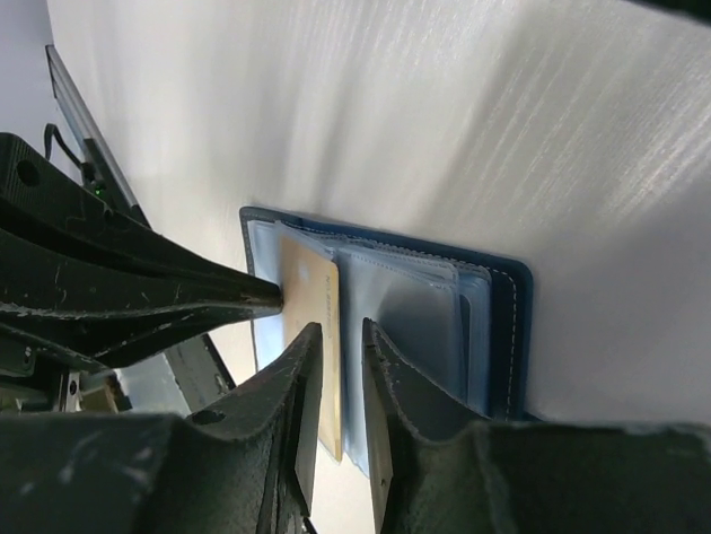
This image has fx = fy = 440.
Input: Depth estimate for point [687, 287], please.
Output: approximately 8.3 cm
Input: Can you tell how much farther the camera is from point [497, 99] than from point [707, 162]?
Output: approximately 2.8 cm
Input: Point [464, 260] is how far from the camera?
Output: approximately 12.4 cm
